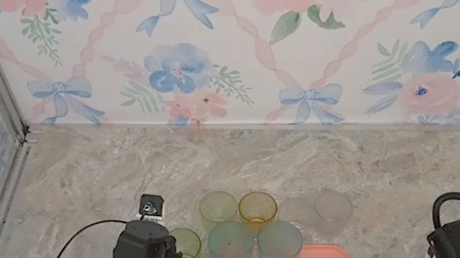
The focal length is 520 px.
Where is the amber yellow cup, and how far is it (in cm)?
(265, 205), 103.7 cm
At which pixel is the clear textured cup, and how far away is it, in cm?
(335, 206), 100.9 cm
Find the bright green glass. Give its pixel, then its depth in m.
(187, 240), 0.965 m
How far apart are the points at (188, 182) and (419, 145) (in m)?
0.546
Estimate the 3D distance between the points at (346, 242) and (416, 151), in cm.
31.1
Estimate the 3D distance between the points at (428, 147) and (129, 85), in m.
0.707
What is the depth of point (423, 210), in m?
1.101
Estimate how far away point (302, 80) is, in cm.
119.3
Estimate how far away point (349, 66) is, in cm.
115.6
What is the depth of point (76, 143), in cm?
122.2
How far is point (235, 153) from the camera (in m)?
1.204
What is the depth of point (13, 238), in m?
1.051
